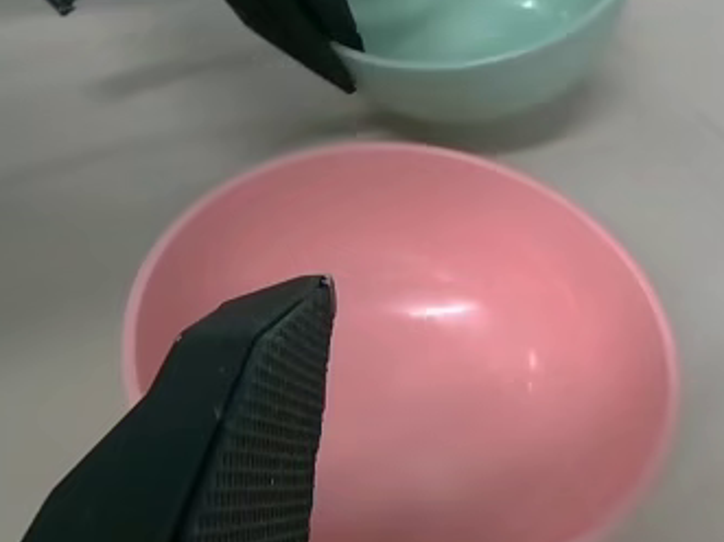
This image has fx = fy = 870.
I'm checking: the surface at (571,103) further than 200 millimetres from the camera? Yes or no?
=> yes
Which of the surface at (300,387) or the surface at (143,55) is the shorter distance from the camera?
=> Of the two, the surface at (300,387) and the surface at (143,55), the one nearest the camera is the surface at (300,387).
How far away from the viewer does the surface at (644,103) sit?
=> The distance between the lens and the surface at (644,103) is 372 millimetres.
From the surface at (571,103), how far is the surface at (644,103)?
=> The distance separating the surface at (571,103) and the surface at (644,103) is roughly 36 millimetres.
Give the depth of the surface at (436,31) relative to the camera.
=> From the lens, the surface at (436,31) is about 358 millimetres away.
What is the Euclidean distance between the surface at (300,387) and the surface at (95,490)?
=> The estimated distance from the surface at (95,490) to the surface at (300,387) is 28 millimetres.
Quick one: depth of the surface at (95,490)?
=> The camera depth at the surface at (95,490) is 67 millimetres.
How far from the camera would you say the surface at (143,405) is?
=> Seen from the camera, the surface at (143,405) lies at a depth of 74 millimetres.
